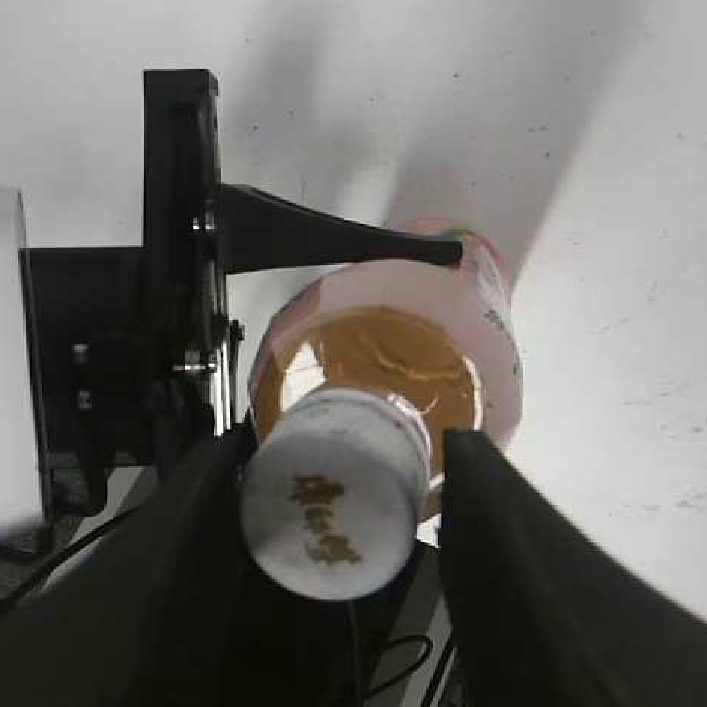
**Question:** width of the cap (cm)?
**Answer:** 2.9

